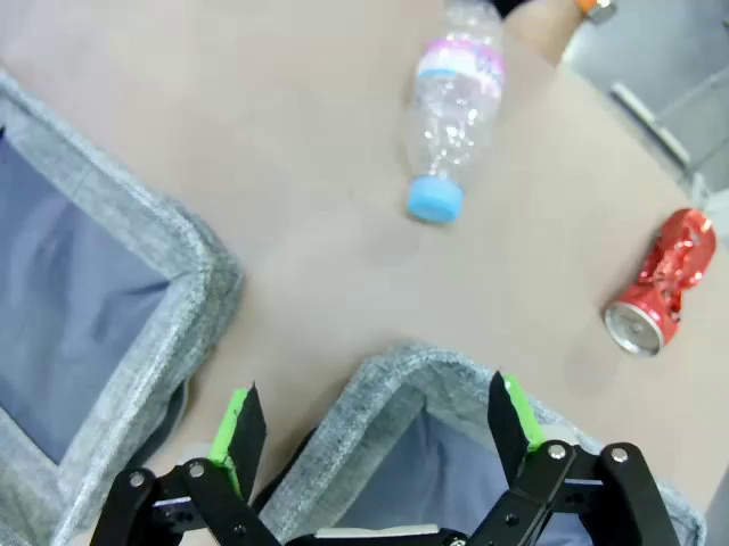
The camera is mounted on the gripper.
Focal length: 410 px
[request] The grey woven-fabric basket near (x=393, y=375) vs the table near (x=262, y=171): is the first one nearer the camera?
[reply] yes
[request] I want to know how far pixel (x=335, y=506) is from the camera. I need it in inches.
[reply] 8.7 inches
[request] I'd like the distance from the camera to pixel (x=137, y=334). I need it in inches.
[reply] 8.8 inches
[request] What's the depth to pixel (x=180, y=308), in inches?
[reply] 6.5 inches
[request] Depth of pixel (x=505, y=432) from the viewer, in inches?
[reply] 4.5 inches
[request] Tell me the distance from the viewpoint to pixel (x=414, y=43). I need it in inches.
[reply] 11.2 inches
